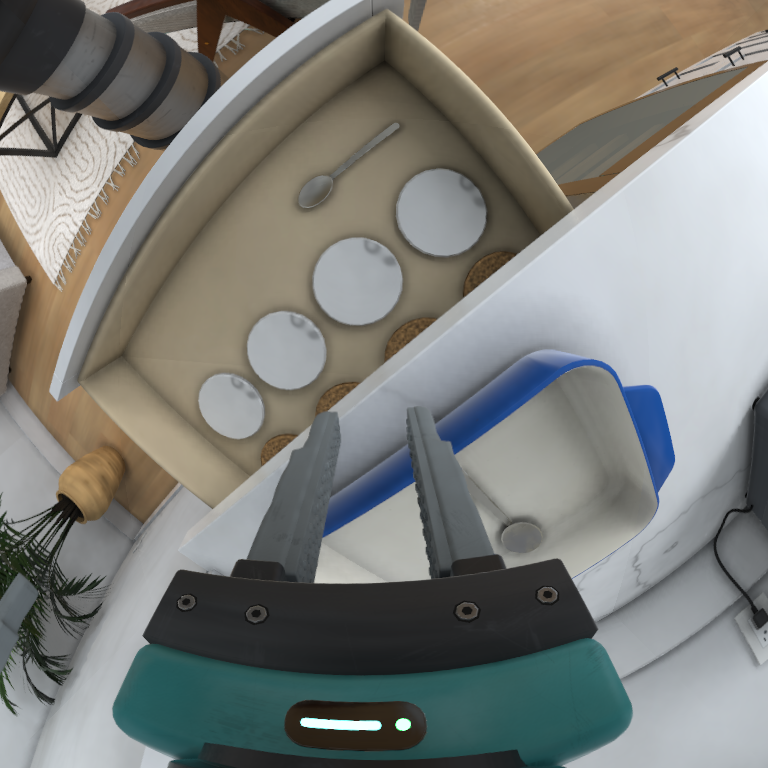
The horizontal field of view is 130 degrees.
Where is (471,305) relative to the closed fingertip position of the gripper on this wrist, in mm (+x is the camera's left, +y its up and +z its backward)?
(-63, 72, -48)

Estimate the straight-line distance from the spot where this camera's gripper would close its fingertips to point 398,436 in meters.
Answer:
0.084

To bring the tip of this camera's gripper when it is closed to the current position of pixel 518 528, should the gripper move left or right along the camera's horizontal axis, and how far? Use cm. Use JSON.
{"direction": "right", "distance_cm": 13.3}

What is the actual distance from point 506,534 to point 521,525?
1.7cm

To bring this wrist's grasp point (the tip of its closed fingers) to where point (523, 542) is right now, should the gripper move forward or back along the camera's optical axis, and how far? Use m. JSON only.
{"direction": "forward", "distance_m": 0.127}

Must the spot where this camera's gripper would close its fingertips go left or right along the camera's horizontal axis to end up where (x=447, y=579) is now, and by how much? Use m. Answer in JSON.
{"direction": "right", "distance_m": 0.017}

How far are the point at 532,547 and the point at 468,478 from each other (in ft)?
0.432

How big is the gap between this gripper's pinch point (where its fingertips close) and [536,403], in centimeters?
13.3

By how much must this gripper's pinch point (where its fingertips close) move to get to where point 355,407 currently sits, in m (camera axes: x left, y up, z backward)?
(0.015, 0.004, -0.070)

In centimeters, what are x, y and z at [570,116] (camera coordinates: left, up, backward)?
(-63.9, 91.6, -77.5)

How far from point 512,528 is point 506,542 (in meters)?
0.020

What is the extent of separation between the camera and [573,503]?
27.7 cm

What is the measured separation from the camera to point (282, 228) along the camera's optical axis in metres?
0.324

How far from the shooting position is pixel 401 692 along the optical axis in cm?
3.4

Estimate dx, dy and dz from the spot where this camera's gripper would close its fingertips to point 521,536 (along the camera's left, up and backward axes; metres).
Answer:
(-0.141, -0.130, -0.124)

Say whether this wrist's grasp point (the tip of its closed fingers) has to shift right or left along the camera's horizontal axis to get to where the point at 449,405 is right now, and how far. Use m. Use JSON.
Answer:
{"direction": "right", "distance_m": 0.052}

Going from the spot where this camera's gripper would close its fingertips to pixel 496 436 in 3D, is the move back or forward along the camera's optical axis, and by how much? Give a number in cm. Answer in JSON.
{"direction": "forward", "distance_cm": 7.4}

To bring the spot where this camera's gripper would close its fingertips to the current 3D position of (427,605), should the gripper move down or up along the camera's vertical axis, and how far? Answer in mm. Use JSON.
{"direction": "down", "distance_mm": 18}

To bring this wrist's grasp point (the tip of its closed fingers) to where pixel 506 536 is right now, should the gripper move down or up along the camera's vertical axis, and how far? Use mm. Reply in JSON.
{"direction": "down", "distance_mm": 125}

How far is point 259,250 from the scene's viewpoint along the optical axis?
0.333 meters
